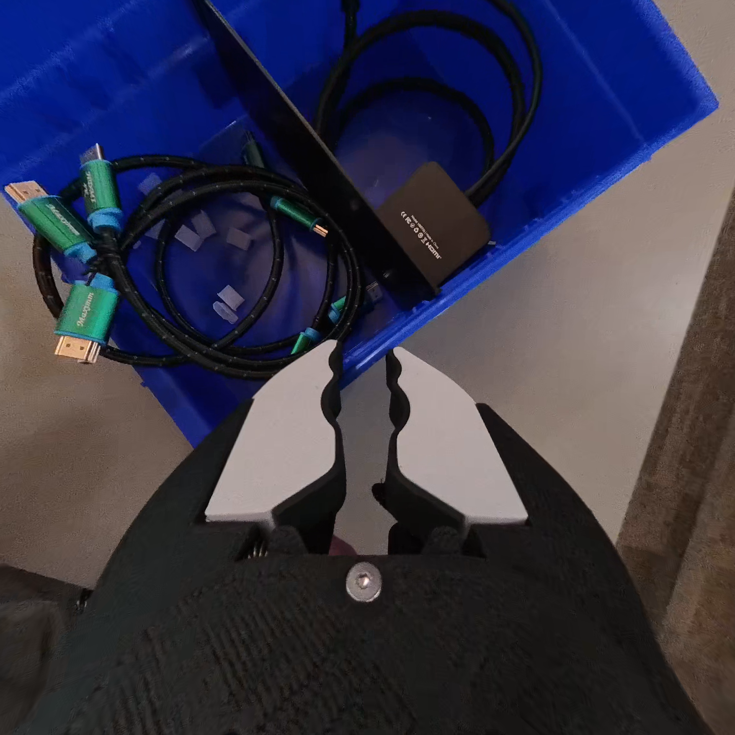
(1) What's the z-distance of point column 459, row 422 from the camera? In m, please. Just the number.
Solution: 0.09
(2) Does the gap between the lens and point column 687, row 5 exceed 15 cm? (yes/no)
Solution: Yes
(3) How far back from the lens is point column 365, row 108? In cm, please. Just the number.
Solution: 22
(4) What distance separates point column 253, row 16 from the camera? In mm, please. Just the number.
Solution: 167
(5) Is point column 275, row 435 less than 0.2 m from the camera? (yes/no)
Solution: Yes
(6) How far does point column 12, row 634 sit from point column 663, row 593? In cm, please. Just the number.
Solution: 152
